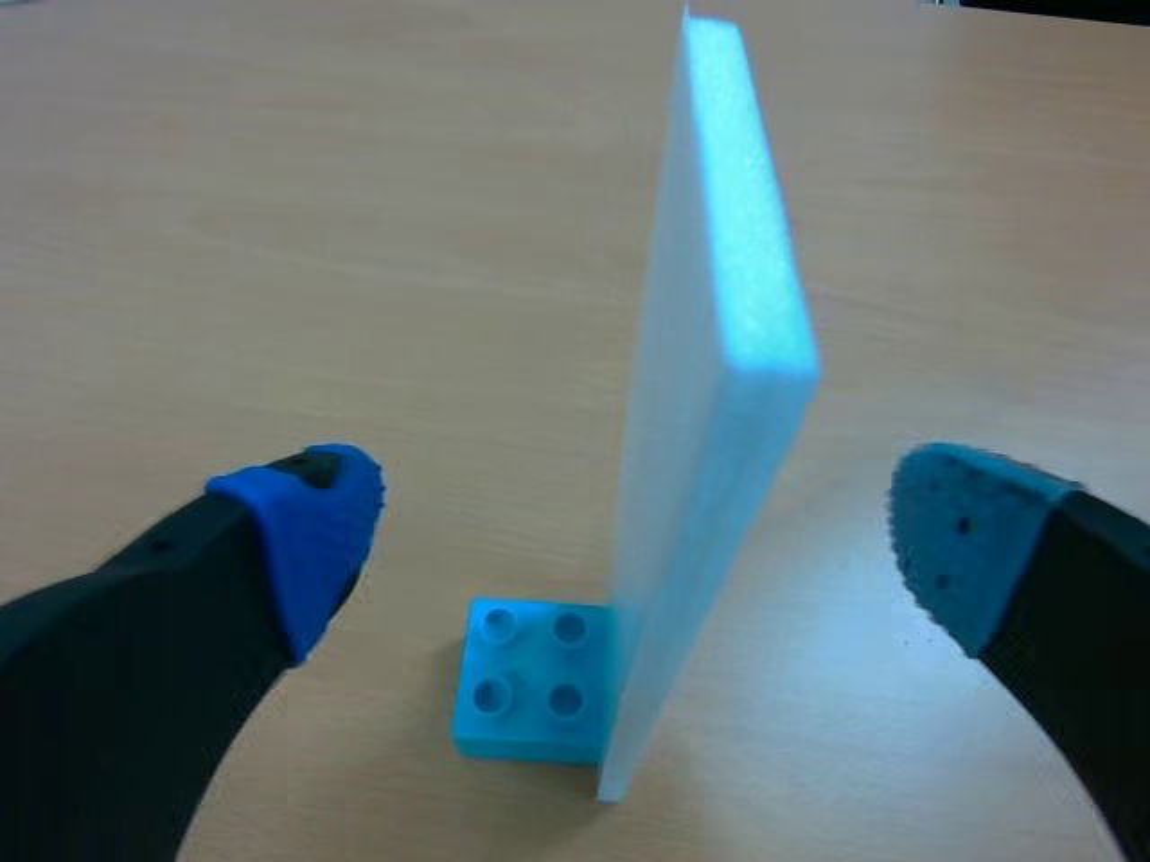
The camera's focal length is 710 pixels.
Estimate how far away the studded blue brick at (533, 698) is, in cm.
15.3
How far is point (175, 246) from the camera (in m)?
0.248
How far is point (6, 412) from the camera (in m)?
0.207
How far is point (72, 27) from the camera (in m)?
0.323
